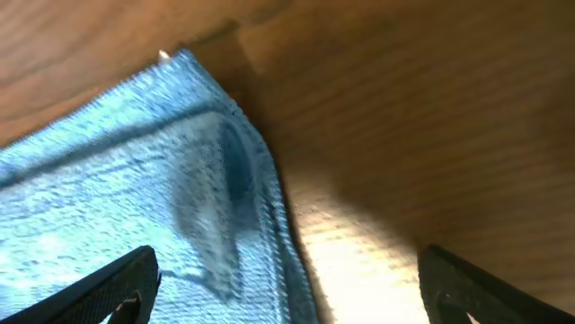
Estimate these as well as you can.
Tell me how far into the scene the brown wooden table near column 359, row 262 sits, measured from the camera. 10.4 centimeters
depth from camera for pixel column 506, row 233 8.7 centimeters
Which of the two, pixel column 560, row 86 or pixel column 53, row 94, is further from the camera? pixel column 53, row 94
